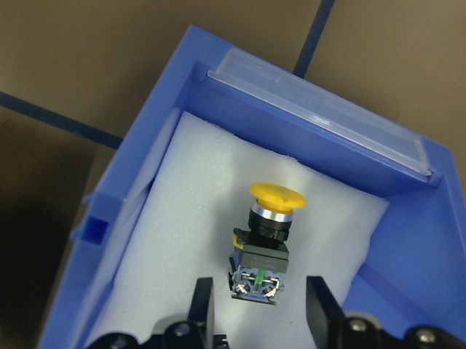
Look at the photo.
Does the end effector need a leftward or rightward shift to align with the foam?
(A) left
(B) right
(A)
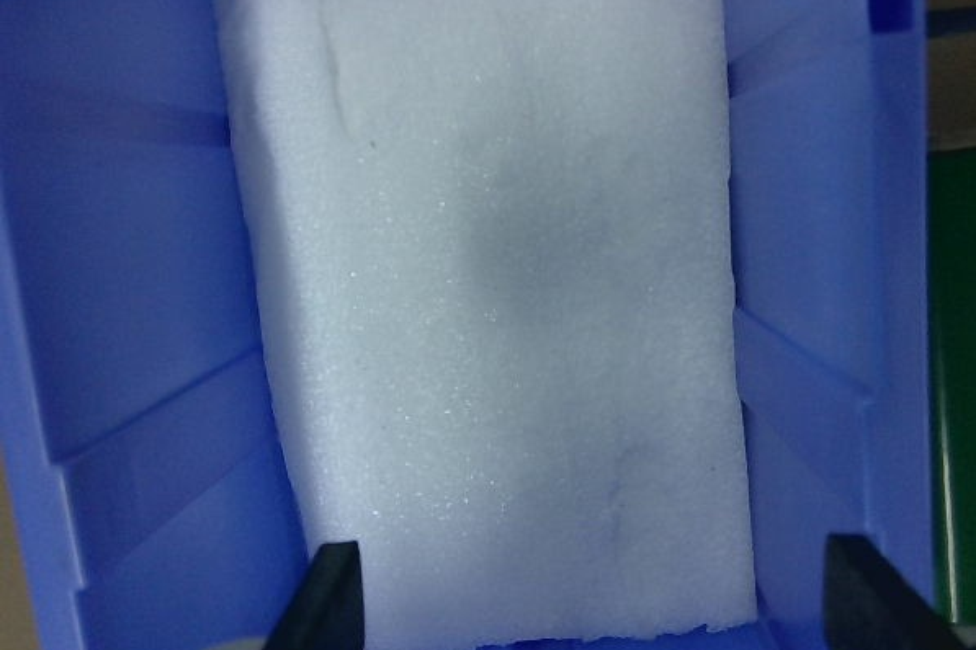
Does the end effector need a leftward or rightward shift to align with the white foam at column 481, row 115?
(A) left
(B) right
(A)
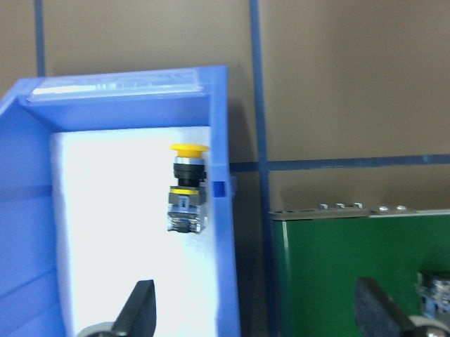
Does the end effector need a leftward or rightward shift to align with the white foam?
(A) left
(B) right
(A)
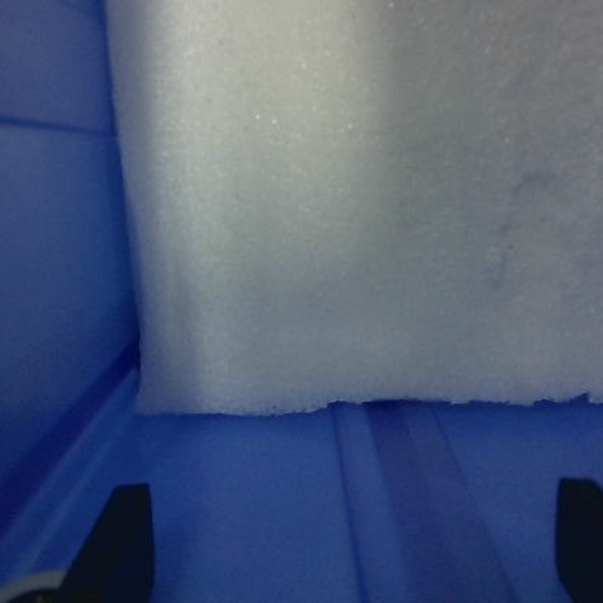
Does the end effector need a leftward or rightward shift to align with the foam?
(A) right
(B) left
(A)
